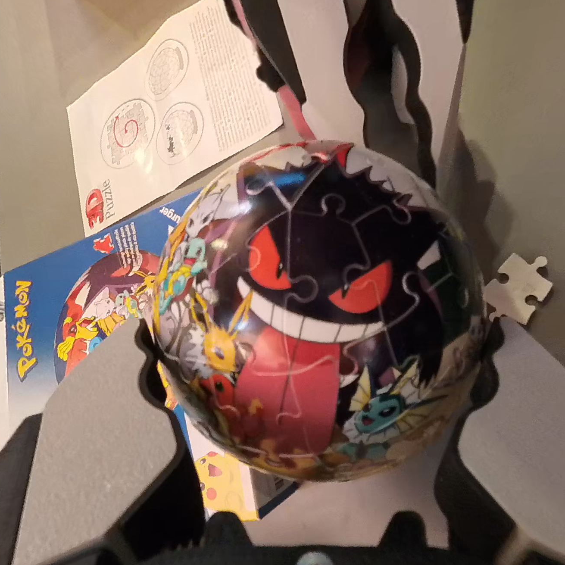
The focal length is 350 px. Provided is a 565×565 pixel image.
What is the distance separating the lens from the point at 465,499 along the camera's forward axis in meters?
0.057

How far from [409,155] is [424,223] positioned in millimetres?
145

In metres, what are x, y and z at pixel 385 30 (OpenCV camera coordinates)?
(0.048, -0.109, 0.169)

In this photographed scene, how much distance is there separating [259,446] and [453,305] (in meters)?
0.068

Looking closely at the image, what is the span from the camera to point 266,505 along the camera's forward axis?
17.0 cm

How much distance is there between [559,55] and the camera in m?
0.193

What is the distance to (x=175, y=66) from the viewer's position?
0.337 m

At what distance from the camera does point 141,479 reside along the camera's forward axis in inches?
2.51

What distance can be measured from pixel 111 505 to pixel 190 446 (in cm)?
14.0

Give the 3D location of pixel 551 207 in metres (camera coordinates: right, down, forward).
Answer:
(0.143, -0.038, 0.176)

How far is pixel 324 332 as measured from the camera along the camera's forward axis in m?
0.084

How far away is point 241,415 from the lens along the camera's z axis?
9.3cm

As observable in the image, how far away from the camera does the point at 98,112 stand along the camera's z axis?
375mm

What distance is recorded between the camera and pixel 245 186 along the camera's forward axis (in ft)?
0.338

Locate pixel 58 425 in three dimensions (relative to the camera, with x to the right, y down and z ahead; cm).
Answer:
(-4.9, 3.3, 7.9)
